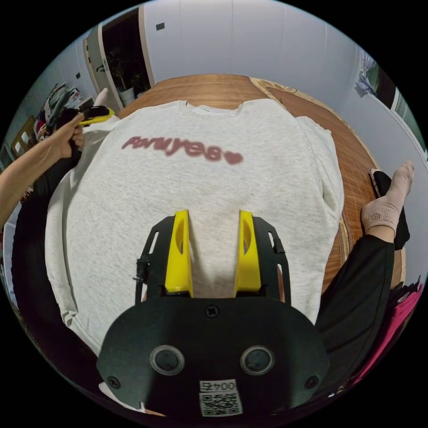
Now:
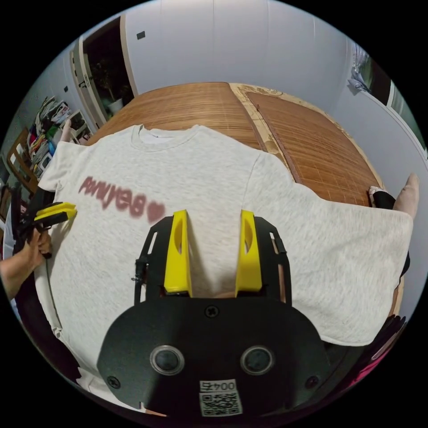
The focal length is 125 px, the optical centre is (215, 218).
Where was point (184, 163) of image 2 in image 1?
[245, 131]
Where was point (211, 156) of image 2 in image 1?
[265, 129]
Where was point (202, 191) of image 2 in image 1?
[267, 149]
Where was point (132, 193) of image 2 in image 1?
[204, 145]
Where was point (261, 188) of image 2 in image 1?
[305, 153]
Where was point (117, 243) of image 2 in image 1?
[196, 180]
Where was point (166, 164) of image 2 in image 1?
[229, 129]
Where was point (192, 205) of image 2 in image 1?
[263, 156]
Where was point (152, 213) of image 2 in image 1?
[231, 158]
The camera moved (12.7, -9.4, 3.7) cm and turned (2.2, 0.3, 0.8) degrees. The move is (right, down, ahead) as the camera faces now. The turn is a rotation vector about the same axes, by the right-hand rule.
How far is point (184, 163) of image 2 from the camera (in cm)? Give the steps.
In image 1: (245, 131)
Lens distortion: too large to triangulate
Estimated depth ≈ 22.2 cm
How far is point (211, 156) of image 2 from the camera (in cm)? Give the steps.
In image 1: (265, 129)
Lens distortion: too large to triangulate
Estimated depth ≈ 22.5 cm
